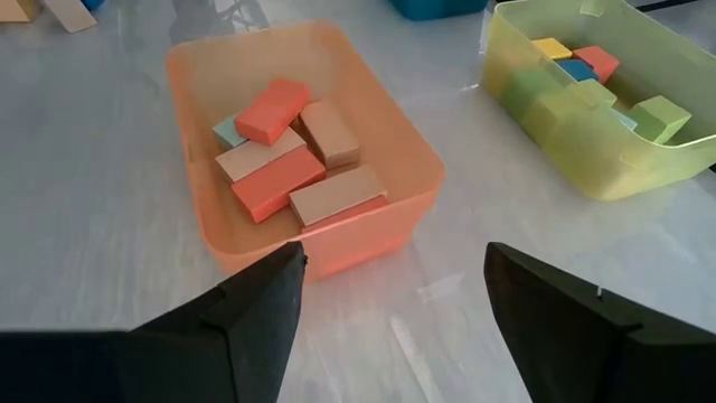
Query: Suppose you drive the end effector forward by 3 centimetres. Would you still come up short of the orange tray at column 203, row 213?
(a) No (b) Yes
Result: (b)
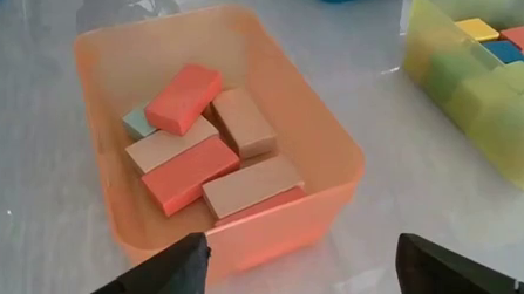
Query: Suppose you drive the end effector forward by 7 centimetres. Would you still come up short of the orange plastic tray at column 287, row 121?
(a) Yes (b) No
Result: (a)
